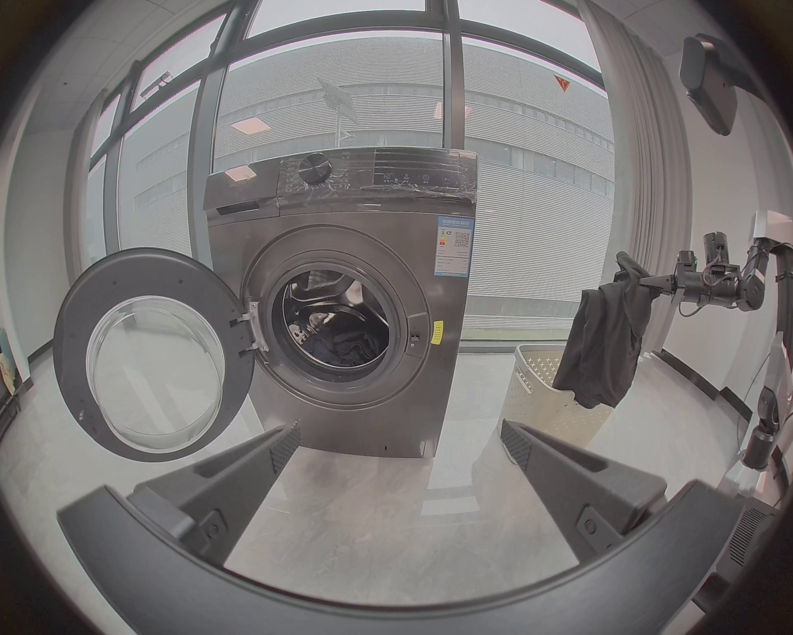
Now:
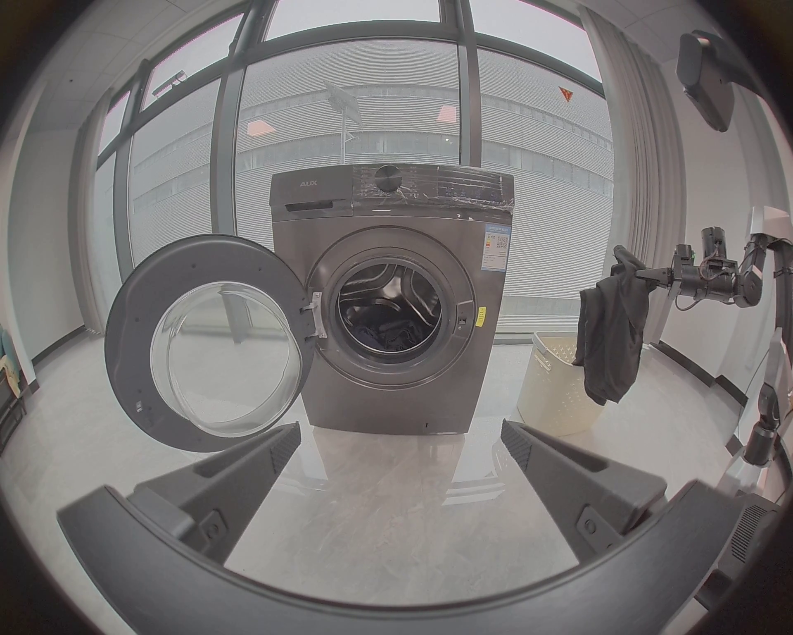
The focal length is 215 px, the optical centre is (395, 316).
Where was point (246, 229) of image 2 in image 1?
hidden
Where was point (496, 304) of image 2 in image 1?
[458, 316]
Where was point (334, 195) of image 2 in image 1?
[260, 195]
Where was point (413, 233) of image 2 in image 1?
[348, 232]
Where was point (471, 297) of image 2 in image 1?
[424, 308]
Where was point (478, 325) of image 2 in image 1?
[435, 342]
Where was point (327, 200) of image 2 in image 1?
[254, 200]
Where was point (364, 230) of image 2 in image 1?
[294, 232]
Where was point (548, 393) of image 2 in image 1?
[528, 418]
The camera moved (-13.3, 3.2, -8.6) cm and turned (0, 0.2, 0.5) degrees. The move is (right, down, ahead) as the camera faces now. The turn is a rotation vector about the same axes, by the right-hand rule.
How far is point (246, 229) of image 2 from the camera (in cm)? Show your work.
Same point in image 1: hidden, so can't triangulate
Depth ≈ 115.6 cm
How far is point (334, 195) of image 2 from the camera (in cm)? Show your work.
Same point in image 1: (260, 195)
Lens distortion: too large to triangulate
Depth ≈ 43.0 cm
